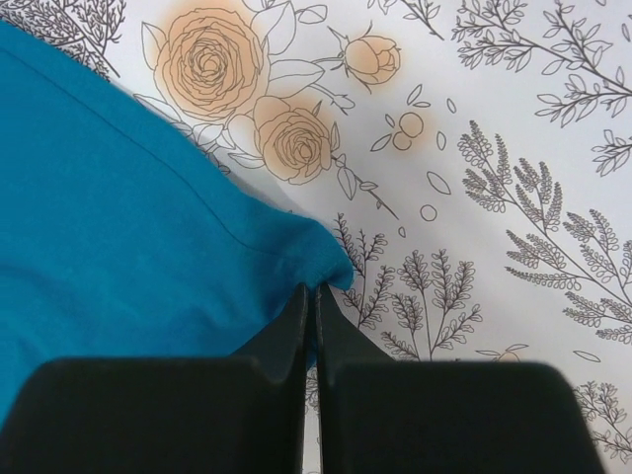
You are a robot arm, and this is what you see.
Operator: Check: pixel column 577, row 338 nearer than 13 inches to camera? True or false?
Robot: True
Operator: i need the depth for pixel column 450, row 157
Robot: 5.4 inches
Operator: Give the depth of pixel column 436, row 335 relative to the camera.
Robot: 6.0 inches
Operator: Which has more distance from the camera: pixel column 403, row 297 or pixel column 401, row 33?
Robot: Pixel column 403, row 297
